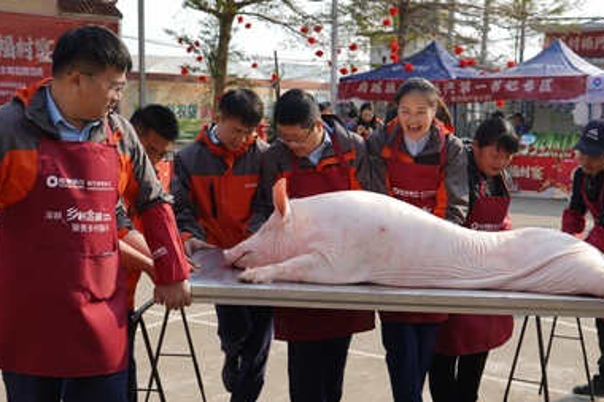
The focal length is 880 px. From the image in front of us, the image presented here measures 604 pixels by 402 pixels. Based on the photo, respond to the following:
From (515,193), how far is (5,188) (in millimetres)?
16400

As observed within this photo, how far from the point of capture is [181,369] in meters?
5.80

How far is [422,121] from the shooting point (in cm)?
425

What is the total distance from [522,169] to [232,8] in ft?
23.7

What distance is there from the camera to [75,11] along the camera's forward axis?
66.3 ft

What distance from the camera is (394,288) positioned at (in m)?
3.71

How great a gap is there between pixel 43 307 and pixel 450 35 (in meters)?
20.5

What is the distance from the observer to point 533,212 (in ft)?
49.0

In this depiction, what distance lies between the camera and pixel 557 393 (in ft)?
17.9

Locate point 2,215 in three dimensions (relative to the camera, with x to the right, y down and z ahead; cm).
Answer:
(-103, 5, 305)

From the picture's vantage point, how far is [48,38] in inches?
751

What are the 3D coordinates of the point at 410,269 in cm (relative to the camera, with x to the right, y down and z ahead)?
(48, 30, 384)

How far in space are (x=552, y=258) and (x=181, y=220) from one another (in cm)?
183

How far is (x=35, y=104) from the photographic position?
3.08 m

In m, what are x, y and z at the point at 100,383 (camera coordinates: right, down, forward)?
(-0.72, 0.66, 3.13)

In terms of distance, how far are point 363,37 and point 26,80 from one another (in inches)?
306

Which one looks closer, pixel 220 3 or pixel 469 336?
pixel 469 336

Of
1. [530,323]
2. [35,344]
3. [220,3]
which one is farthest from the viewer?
[220,3]

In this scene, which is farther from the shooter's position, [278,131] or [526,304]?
[278,131]

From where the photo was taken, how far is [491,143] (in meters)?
4.56

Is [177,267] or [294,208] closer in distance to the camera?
[177,267]

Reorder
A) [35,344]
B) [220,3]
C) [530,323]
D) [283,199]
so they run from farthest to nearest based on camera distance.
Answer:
[220,3]
[530,323]
[283,199]
[35,344]

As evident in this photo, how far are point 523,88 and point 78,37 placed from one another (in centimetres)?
1439
